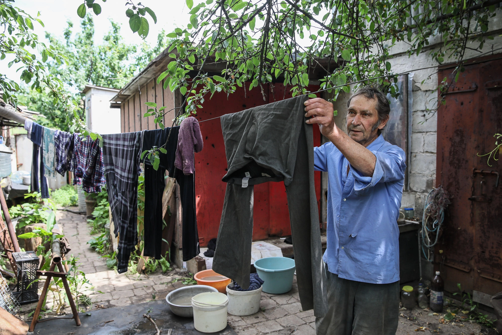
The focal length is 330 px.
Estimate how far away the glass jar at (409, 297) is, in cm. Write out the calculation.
Endpoints: (407, 285), (408, 309)
Physical size: about 28.9 cm
Apparent size = sqrt((408 - 407)^2 + (309 - 285)^2) = 24 px
Depth = focal length * physical size / apparent size = 330 * 28.9 / 24 = 397.4 cm
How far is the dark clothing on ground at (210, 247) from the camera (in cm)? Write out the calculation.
Endpoints: (214, 237), (207, 257)
Physical size: about 31.2 cm
Apparent size = sqrt((214 - 207)^2 + (257 - 237)^2) = 21 px
Depth = focal length * physical size / apparent size = 330 * 31.2 / 21 = 490.3 cm
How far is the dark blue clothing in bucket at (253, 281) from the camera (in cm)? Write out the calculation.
Endpoints: (232, 289), (259, 277)
Physical size: about 36.1 cm
Apparent size = sqrt((259 - 232)^2 + (289 - 277)^2) = 30 px
Depth = focal length * physical size / apparent size = 330 * 36.1 / 30 = 397.1 cm
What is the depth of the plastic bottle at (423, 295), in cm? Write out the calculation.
Endpoints: (422, 283), (422, 308)
Physical size: about 31.2 cm
Apparent size = 308 - 283 = 25 px
Depth = focal length * physical size / apparent size = 330 * 31.2 / 25 = 411.8 cm
